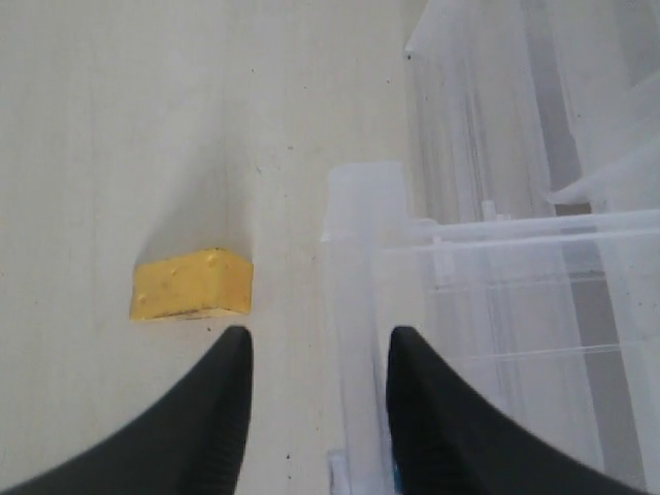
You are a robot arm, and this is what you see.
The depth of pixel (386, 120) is 37.7 centimeters.
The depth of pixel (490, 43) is 26.6 centimeters.
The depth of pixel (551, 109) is 21.4 centimeters.
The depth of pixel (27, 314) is 30.3 centimeters.
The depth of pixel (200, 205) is 33.8 centimeters.
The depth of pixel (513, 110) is 24.7 centimeters.
